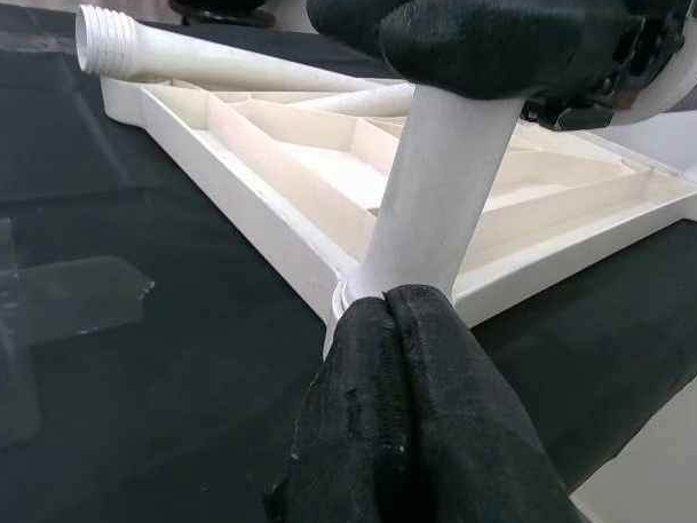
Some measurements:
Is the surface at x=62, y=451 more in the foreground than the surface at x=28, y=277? yes
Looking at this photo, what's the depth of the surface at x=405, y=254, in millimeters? 162
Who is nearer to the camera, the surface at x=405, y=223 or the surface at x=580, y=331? surface at x=405, y=223
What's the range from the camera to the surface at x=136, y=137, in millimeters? 368
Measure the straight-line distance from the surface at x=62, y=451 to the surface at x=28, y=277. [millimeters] 101
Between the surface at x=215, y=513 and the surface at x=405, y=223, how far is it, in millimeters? 113
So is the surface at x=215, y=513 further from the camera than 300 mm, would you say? no
